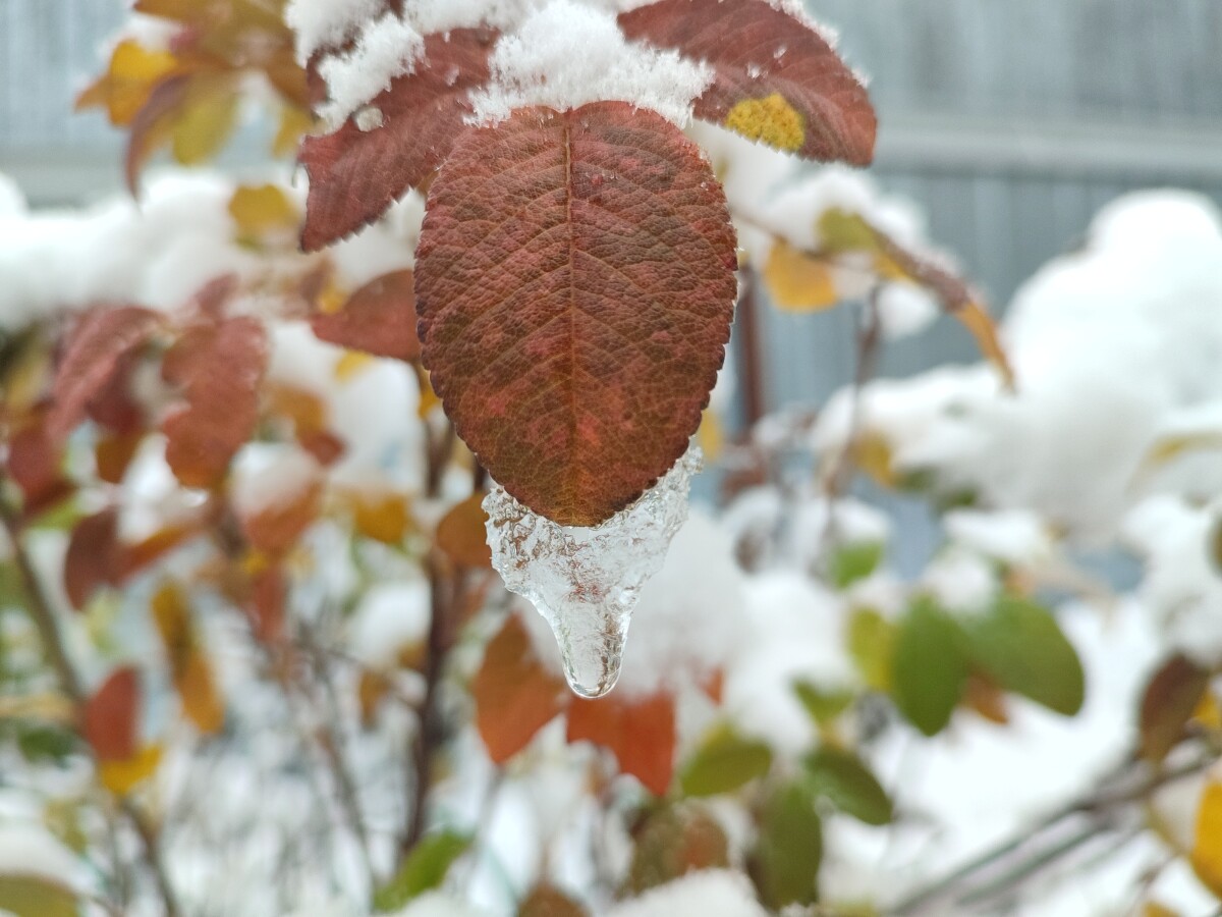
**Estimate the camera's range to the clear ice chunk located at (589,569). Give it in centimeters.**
The clear ice chunk located at (589,569) sits about 14.3 centimeters away.

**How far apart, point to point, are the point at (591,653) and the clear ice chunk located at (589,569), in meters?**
Close to 0.011 meters.

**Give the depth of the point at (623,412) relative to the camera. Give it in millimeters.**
Somewhere near 122 millimeters.

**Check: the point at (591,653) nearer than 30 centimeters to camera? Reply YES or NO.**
YES.

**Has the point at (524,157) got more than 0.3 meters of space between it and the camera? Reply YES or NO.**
NO.

